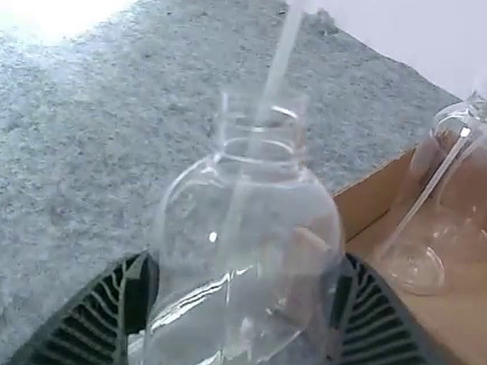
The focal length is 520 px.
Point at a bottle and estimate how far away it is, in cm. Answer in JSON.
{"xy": [237, 338], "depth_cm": 12.3}
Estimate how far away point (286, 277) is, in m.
0.120
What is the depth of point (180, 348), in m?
0.124
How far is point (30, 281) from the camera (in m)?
0.232
